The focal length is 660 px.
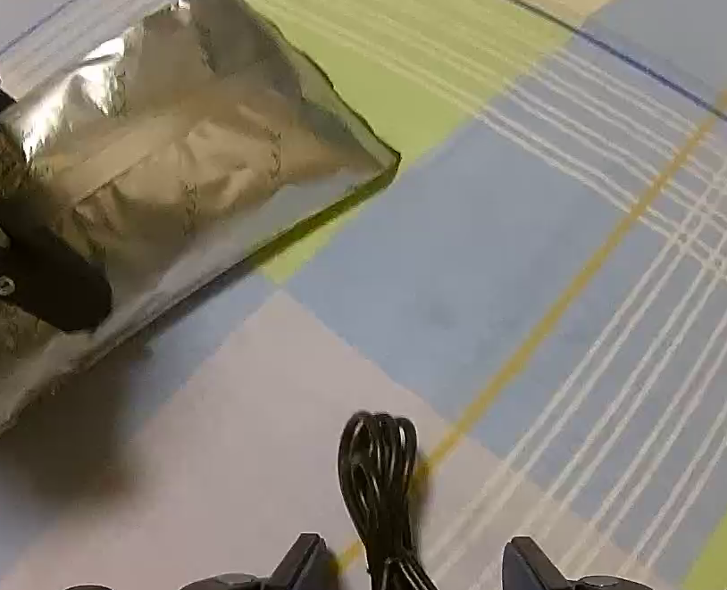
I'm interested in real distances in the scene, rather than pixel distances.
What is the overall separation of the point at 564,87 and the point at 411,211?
8.4 centimetres

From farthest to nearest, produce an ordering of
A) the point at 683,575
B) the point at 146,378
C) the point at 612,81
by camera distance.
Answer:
the point at 612,81 > the point at 146,378 > the point at 683,575

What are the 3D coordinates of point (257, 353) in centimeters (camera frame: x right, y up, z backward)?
(-3.1, -1.7, -19.2)

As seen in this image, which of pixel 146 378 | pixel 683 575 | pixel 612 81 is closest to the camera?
pixel 683 575

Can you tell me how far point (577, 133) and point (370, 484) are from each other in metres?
0.146

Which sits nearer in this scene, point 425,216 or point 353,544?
point 353,544

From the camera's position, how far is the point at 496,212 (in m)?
0.211

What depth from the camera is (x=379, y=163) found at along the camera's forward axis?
0.222 meters

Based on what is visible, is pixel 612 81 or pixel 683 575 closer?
pixel 683 575

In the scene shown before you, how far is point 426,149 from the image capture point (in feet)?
0.742

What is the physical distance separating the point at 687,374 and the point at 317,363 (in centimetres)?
10.8

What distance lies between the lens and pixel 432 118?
23.4cm

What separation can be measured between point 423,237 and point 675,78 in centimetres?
13.2

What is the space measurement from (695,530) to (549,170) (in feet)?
0.411

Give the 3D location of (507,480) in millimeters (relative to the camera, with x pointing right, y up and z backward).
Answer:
(38, -49, -169)

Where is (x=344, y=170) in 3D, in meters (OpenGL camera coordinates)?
(-0.006, 0.041, -0.217)

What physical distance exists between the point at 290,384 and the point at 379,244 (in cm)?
5.2

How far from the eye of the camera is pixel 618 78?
24.1 cm

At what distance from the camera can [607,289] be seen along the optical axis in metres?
0.195

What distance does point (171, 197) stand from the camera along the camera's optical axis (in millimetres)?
201

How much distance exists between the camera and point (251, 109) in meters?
0.219

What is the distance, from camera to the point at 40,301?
157mm

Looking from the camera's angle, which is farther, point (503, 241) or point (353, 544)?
point (503, 241)
